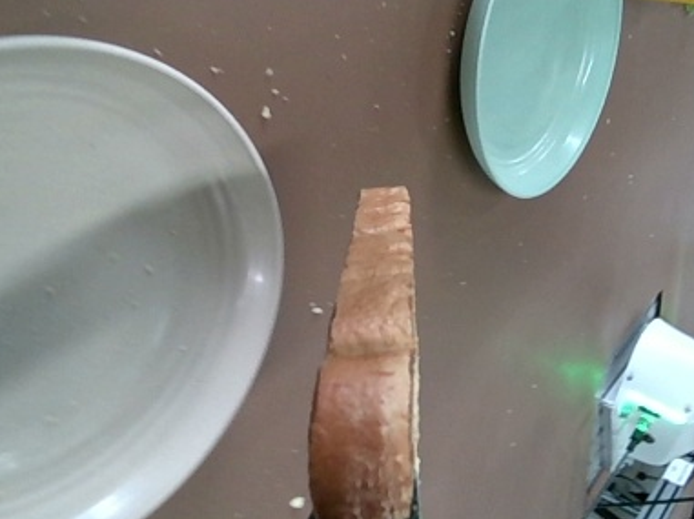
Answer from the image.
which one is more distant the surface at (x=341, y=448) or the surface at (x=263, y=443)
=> surface at (x=263, y=443)
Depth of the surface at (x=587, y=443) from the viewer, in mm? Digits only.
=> 864
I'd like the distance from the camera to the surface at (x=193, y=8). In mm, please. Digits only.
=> 277
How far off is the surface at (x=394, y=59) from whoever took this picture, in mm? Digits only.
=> 373
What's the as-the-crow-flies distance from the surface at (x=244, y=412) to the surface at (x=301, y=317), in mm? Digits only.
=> 56
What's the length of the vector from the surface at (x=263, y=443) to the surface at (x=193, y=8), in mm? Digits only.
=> 228
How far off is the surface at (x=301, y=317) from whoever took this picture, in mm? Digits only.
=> 382
